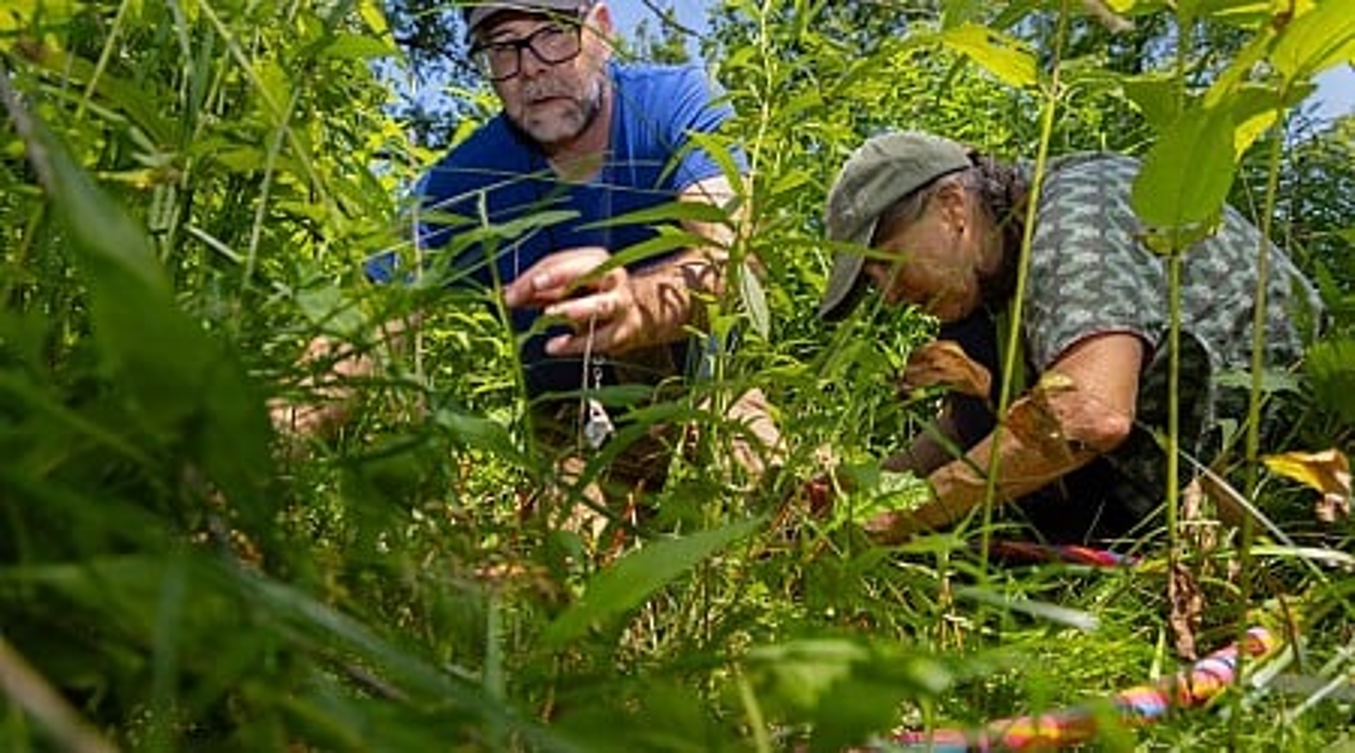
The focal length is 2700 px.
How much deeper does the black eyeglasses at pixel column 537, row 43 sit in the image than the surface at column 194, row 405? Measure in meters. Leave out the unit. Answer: 2.11
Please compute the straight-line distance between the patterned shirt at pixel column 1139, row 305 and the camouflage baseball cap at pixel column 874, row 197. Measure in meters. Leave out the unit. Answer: 0.39
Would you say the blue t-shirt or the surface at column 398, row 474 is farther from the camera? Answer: blue t-shirt
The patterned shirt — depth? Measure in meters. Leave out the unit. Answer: 3.32
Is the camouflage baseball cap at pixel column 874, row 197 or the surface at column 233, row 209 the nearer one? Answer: surface at column 233, row 209
